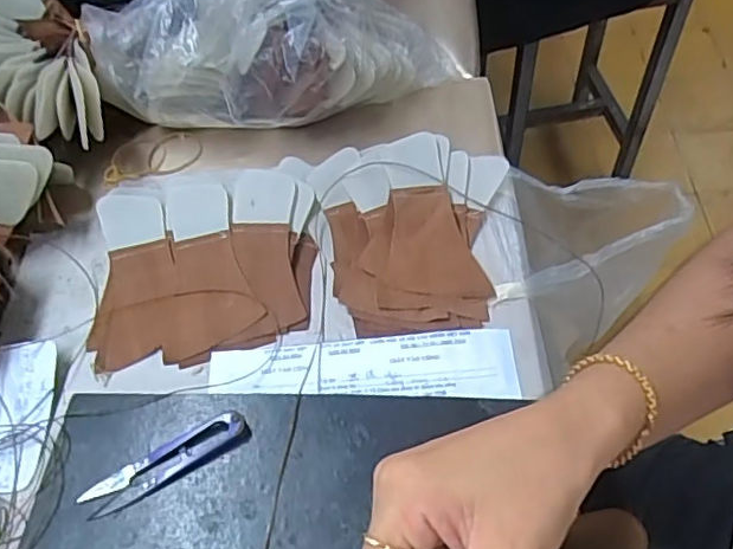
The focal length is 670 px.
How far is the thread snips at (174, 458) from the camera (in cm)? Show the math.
Opposite edges: (90, 516), (248, 425)
True size ~ 10.9 cm
Size in the image = sqrt((248 - 90)**2 + (516 - 425)**2) = 182 px
Depth = focal length * true size / size in the image = 670 * 10.9 / 182 = 40.1 cm
